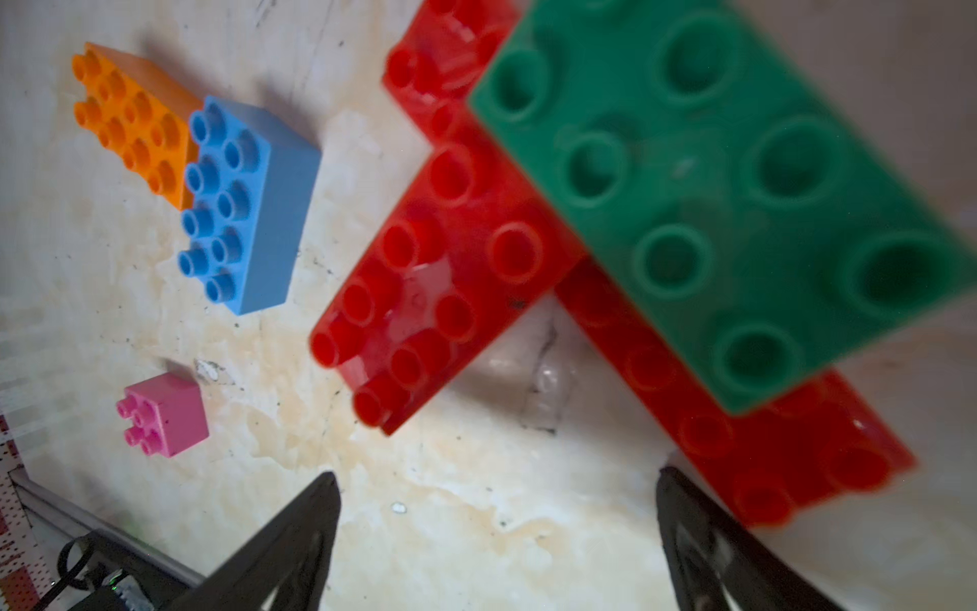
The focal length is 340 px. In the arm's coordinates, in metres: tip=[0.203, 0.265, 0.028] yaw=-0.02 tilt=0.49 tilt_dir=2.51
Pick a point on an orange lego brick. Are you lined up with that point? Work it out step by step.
Orange lego brick: at (137, 107)
Where the gripper would land: (520, 448)
Error right in the image ~ -0.140 m
Error up in the image ~ 0.107 m
Image right, in the arm's axes = (cos(yaw), sin(yaw)) = (cos(-0.02), sin(-0.02)) = (1.000, -0.020)
Image up, in the arm's axes = (-sin(yaw), cos(yaw)) = (0.020, 1.000)
Move = error right * image right + error up * image up = -0.140 * (1.000, -0.020) + 0.107 * (0.020, 1.000) = (-0.138, 0.110) m
Target = tip + move = (0.203, 0.265) + (-0.138, 0.110) = (0.065, 0.375) m
Distance to move = sqrt((-0.138)**2 + 0.110**2) = 0.176 m
Lined up (within 0.02 m)? 0.176 >= 0.02, so no
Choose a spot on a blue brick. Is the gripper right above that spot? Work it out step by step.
Blue brick: at (249, 179)
Where the gripper would land: (520, 448)
Error right in the image ~ -0.088 m
Error up in the image ~ 0.081 m
Image right, in the arm's axes = (cos(yaw), sin(yaw)) = (cos(-0.02), sin(-0.02)) = (1.000, -0.020)
Image up, in the arm's axes = (-sin(yaw), cos(yaw)) = (0.020, 1.000)
Move = error right * image right + error up * image up = -0.088 * (1.000, -0.020) + 0.081 * (0.020, 1.000) = (-0.086, 0.083) m
Target = tip + move = (0.203, 0.265) + (-0.086, 0.083) = (0.117, 0.348) m
Distance to move = sqrt((-0.086)**2 + 0.083**2) = 0.120 m
Lined up (within 0.02 m)? 0.120 >= 0.02, so no
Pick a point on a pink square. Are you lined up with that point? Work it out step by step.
Pink square: at (161, 404)
Where the gripper would land: (520, 448)
Error right in the image ~ -0.188 m
Error up in the image ~ -0.017 m (measured in the arm's xy plane; from this camera angle, the point appears above the landing spot)
Image right, in the arm's axes = (cos(yaw), sin(yaw)) = (cos(-0.02), sin(-0.02)) = (1.000, -0.020)
Image up, in the arm's axes = (-sin(yaw), cos(yaw)) = (0.020, 1.000)
Move = error right * image right + error up * image up = -0.188 * (1.000, -0.020) + (-0.017) * (0.020, 1.000) = (-0.188, -0.013) m
Target = tip + move = (0.203, 0.265) + (-0.188, -0.013) = (0.015, 0.252) m
Distance to move = sqrt((-0.188)**2 + (-0.013)**2) = 0.188 m
Lined up (within 0.02 m)? 0.188 >= 0.02, so no
